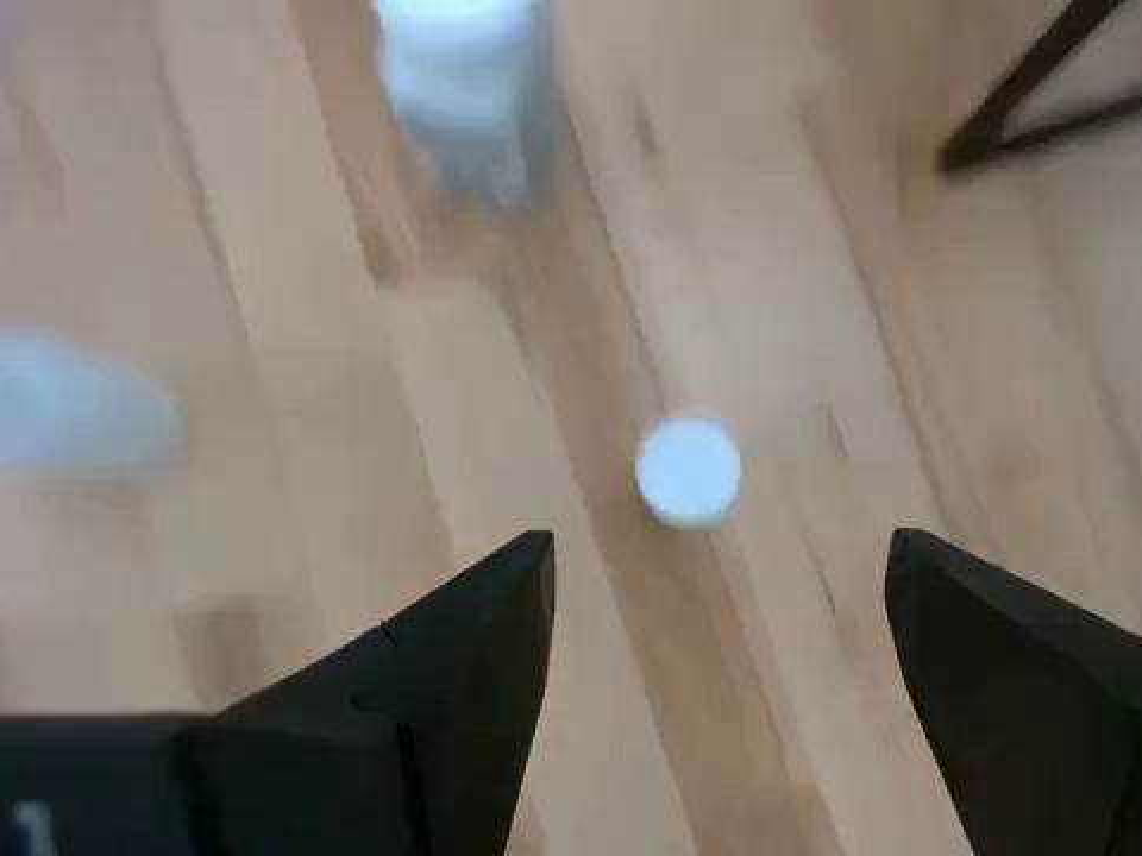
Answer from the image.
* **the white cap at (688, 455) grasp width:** 2.5 cm.
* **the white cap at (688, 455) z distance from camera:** 19.3 cm.
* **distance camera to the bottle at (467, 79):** 19.0 cm.
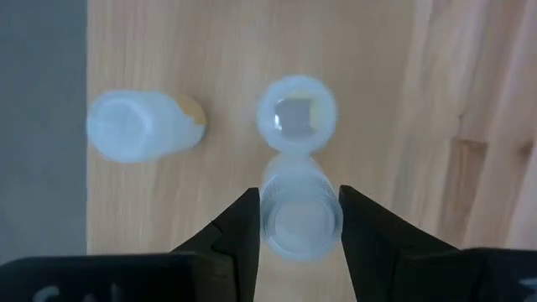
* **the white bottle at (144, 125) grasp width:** 3.1 cm.
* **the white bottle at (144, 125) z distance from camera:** 11.5 cm.
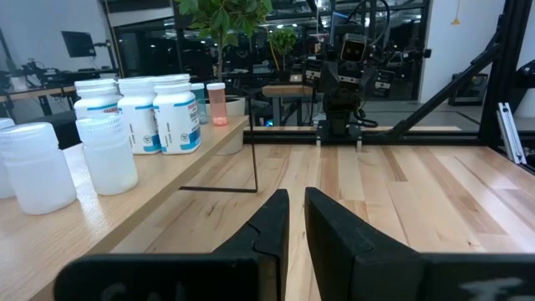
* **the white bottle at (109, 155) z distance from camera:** 21.0 cm.
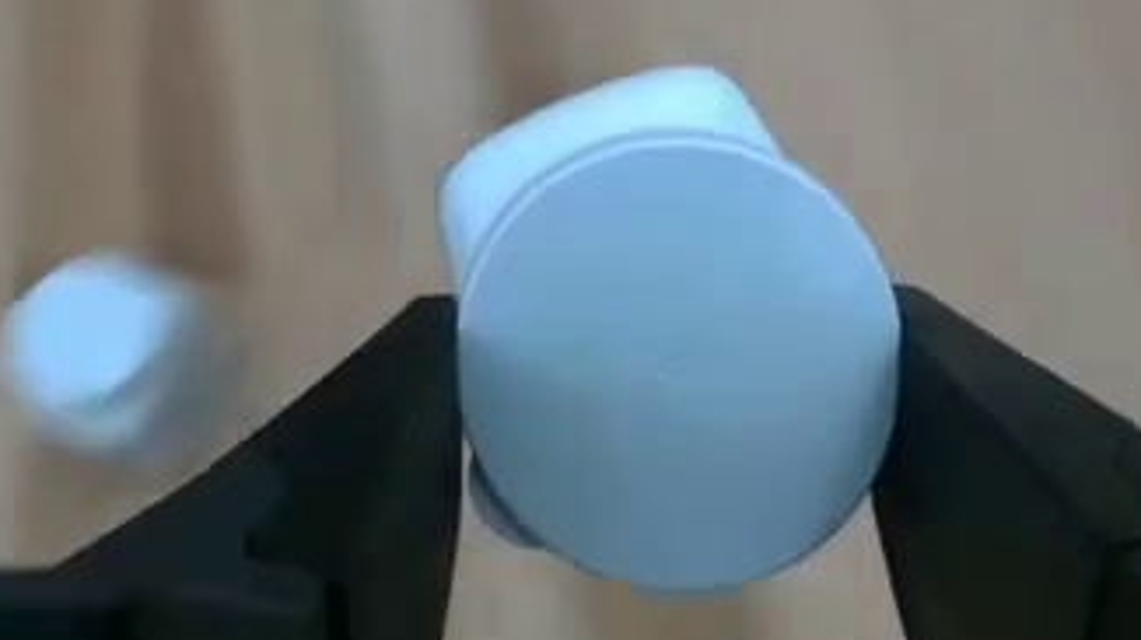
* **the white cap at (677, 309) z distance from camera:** 9.7 cm.
